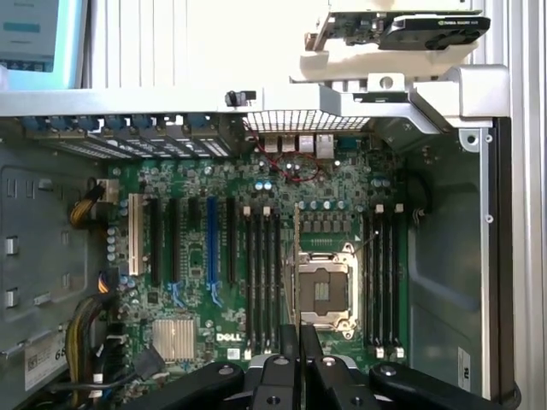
How wide is the CPU socket where the fingers would close on it? No need to be exact.

Roughly 6 cm.

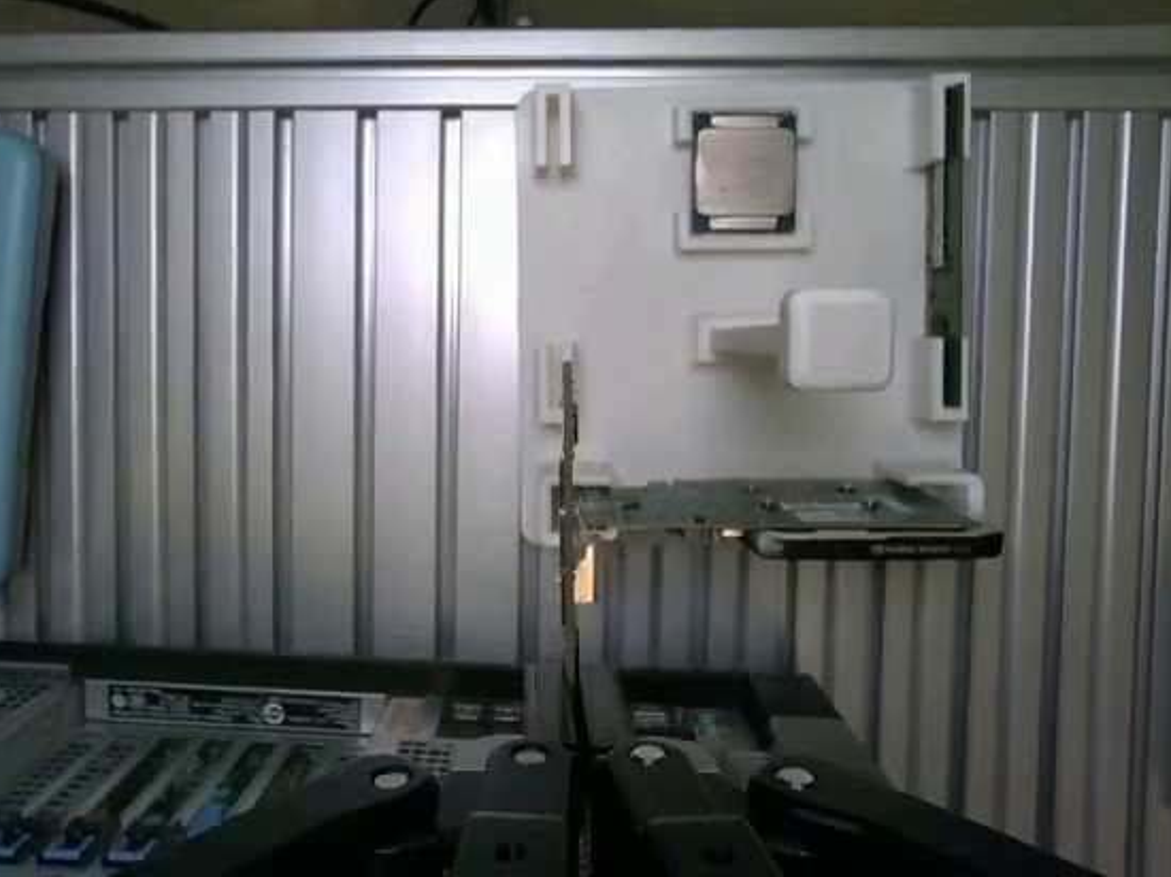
How wide is the square silver processor where the fingers would close on it? No need to be exact.

Roughly 4 cm.

